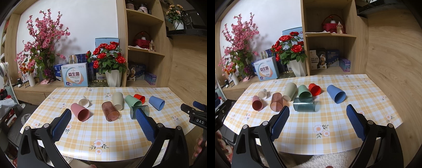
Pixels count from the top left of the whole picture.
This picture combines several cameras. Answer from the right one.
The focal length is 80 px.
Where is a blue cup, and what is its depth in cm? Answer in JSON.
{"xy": [336, 94], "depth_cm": 37.2}
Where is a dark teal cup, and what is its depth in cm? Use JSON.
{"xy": [304, 104], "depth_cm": 34.3}
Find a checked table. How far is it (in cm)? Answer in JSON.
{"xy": [363, 82], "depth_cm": 55.4}
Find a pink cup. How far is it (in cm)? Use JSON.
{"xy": [257, 103], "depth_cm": 38.7}
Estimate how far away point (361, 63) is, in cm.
62.8
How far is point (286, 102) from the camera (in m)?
0.44
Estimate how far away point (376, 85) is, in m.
0.51
